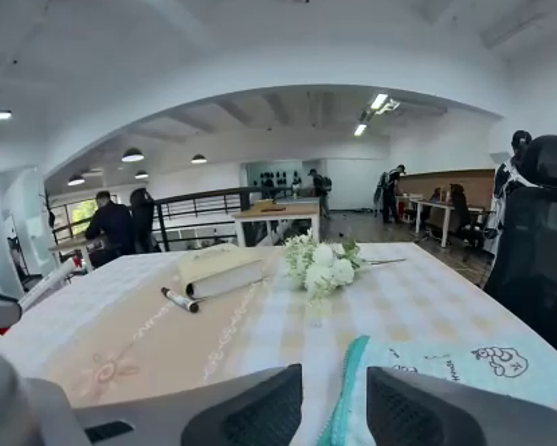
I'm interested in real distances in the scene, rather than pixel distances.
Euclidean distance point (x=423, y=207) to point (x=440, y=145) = 1.47 m
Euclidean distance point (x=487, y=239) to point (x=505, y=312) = 3.43 m
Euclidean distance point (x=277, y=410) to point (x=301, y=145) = 5.65 m
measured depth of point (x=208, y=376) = 0.19 m
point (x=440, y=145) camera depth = 3.51 m
